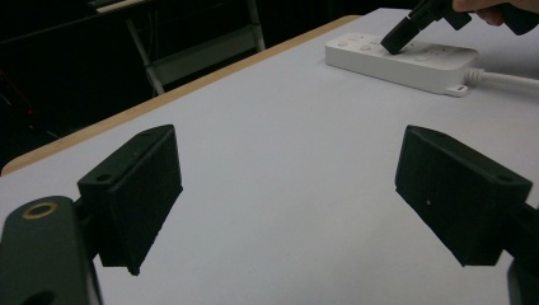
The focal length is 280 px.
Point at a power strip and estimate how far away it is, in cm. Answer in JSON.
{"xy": [429, 66], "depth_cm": 32.2}
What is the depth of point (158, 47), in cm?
170.1
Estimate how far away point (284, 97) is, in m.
0.399
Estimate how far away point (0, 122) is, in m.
1.496
